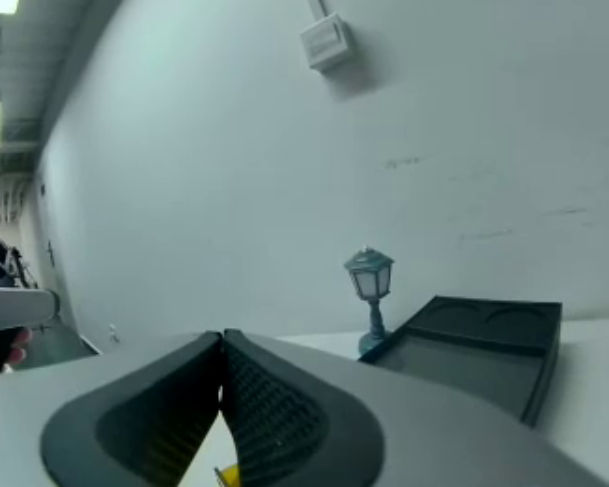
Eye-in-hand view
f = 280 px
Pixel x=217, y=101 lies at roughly 69.6 centimetres from the camera.
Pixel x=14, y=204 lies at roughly 296.2 centimetres from the camera.
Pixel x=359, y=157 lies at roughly 54.9 centimetres from the camera.
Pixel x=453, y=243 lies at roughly 50.2 centimetres from the camera.
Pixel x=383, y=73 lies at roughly 47.8 centimetres from the camera.
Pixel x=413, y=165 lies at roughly 50.3 centimetres from the camera.
